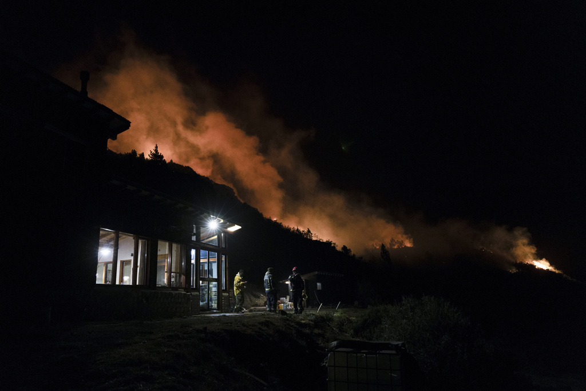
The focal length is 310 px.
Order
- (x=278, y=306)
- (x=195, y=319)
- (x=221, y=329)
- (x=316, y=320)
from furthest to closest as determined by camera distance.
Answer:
(x=278, y=306) → (x=316, y=320) → (x=195, y=319) → (x=221, y=329)

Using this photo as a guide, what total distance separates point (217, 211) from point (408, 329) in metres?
31.5

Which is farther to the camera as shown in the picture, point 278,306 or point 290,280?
point 278,306

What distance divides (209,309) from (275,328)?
639 centimetres

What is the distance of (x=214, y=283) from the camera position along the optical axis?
16.2 metres

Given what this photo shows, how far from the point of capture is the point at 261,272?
33.4 m

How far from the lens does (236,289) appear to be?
15.4 meters

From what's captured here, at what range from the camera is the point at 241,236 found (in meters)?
35.3

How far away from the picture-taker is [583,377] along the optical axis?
22.4m

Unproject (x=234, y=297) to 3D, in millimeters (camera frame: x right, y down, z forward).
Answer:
(-3429, 6014, 18031)

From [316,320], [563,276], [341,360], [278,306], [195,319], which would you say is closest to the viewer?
[341,360]

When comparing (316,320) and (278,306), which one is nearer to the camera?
(316,320)

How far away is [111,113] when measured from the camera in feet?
35.2

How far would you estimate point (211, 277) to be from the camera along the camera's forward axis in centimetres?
1588

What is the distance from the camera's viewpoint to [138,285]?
38.4 ft

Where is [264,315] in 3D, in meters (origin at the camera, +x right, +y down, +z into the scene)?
(-1.23, 5.11, 13.05)

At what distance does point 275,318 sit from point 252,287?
55.3 ft

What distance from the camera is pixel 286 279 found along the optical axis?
36.7 meters

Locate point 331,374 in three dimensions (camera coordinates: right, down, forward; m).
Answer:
(0.43, 2.01, 3.42)

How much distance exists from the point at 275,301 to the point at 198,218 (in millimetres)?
5614

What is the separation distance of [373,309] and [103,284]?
12512mm

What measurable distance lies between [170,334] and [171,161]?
41294 millimetres
